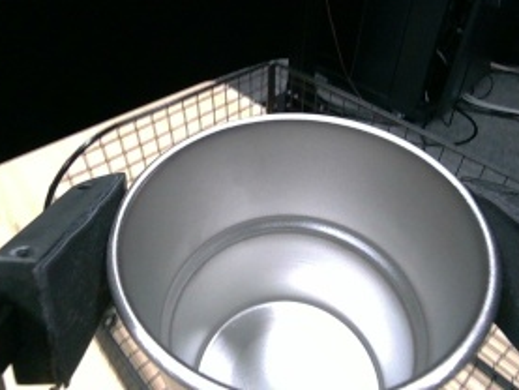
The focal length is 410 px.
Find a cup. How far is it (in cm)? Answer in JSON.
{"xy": [302, 250], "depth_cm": 12.3}
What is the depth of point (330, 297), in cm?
12.1
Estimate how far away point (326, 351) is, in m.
0.11
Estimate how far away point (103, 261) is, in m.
0.08
